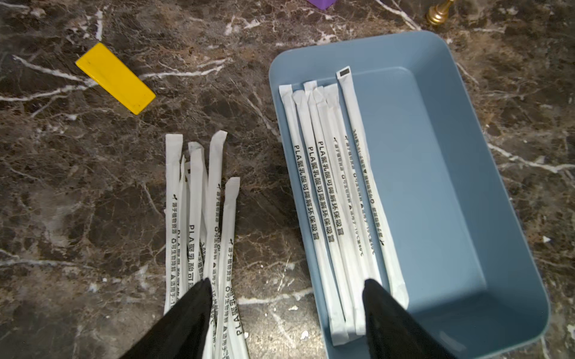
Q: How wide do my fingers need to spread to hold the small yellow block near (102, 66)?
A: 2.9 centimetres
